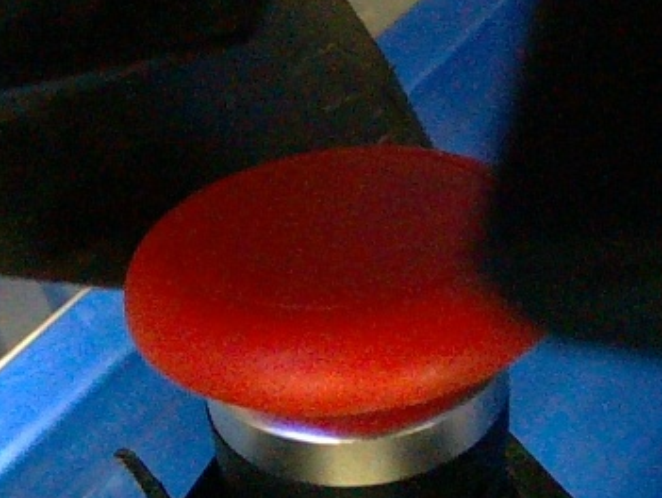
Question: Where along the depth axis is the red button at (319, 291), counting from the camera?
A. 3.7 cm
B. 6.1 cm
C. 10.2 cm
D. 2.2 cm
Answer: B.

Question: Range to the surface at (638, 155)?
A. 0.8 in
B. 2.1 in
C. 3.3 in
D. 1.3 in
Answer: B.

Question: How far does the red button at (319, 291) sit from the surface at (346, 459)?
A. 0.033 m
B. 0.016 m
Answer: B.

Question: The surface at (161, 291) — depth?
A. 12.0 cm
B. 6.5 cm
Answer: B.

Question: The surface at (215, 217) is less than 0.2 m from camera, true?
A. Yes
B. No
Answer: A.

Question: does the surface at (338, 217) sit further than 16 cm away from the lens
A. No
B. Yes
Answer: A.

